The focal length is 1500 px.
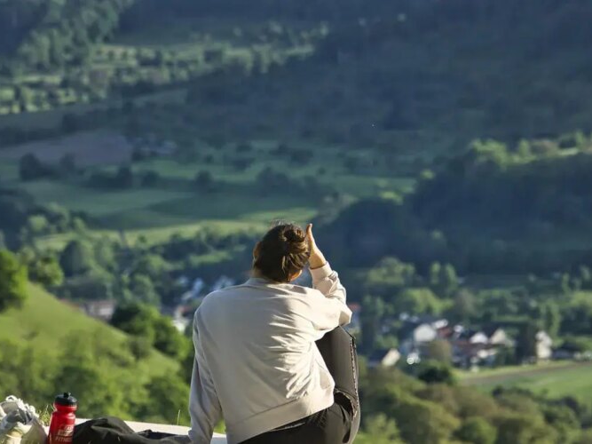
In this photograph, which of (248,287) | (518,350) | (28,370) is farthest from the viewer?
(518,350)

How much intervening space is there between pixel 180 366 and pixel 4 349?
7425 millimetres

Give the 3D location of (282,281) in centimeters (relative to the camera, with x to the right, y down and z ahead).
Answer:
(-4, 20, 505)

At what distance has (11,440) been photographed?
5267 millimetres

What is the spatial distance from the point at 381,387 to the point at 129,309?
14.6 m

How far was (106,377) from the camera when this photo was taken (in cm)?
4587

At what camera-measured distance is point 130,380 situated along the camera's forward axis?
48.1 meters

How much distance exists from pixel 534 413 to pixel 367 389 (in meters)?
9.51

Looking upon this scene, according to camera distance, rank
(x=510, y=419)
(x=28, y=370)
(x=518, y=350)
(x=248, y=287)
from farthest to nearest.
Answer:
(x=518, y=350), (x=510, y=419), (x=28, y=370), (x=248, y=287)

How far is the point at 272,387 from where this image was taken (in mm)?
5011

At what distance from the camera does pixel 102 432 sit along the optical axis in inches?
210

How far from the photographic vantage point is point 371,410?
48.5 meters

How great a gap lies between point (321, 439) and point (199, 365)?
497 mm

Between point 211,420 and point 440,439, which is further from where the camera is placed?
point 440,439

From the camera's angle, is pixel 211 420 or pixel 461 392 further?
pixel 461 392

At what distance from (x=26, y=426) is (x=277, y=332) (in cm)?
101

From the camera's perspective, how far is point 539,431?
5515 centimetres

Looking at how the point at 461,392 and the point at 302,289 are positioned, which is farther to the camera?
the point at 461,392

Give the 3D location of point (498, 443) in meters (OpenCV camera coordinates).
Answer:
(6.65, 7.28, 49.61)

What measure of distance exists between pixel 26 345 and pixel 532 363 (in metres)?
32.3

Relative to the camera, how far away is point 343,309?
17.2 ft

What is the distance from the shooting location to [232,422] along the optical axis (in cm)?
508

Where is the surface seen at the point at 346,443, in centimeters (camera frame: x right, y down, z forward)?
(17, 76, 517)
